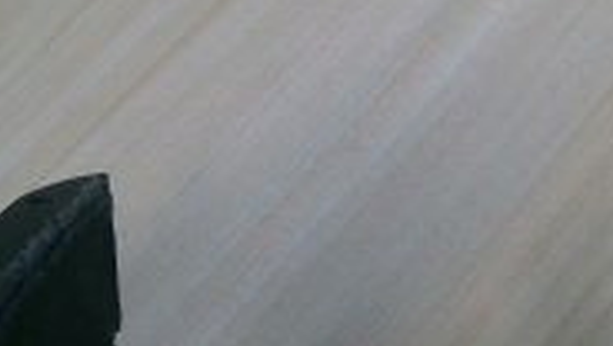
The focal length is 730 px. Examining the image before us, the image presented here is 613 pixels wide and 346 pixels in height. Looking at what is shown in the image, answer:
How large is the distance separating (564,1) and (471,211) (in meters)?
0.06

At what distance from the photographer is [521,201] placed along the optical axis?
145mm

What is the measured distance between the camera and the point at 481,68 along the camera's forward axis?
160mm

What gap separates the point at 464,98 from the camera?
15.7 centimetres

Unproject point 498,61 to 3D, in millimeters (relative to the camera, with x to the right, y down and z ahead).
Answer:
(43, -25, 160)

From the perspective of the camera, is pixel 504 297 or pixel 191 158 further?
pixel 191 158

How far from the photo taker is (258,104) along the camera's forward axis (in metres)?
0.16

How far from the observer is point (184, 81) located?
0.556 feet

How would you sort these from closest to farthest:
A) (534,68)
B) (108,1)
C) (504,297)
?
(504,297) < (534,68) < (108,1)

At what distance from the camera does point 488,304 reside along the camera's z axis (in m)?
0.14

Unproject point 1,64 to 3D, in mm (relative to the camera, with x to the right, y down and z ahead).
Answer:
(-74, -26, 179)

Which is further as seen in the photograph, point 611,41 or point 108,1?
point 108,1

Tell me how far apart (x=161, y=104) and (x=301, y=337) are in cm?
6.3

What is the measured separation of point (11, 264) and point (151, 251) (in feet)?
0.26

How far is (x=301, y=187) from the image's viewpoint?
154mm

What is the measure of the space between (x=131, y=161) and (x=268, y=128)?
31 millimetres

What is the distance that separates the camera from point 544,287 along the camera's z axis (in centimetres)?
13.7

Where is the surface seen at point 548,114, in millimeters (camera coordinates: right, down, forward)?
(52, -12, 153)

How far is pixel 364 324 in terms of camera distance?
13.9cm

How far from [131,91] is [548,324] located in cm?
10.5

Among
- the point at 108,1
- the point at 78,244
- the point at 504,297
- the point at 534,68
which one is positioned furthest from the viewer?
the point at 108,1

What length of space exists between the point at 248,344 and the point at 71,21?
94 mm

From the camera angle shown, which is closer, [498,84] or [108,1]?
[498,84]
